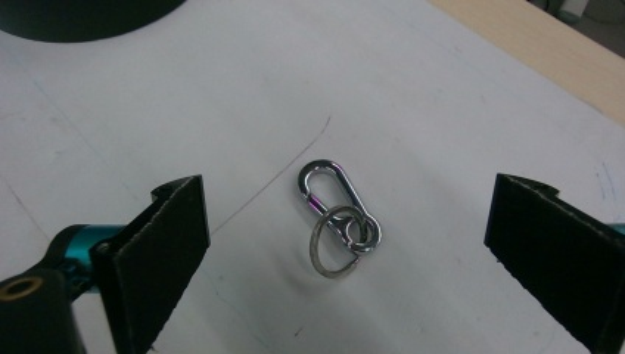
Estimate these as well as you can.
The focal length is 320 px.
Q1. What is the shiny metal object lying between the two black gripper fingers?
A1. A carabiner with a ring

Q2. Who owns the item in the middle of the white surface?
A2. I can't tell who owns it from the photo.

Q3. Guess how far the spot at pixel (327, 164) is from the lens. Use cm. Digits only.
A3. 15.1

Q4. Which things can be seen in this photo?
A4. Carabiner, metal ring, gripper fingers, white surface, dark round object

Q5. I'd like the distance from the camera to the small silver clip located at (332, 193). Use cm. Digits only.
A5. 14.8

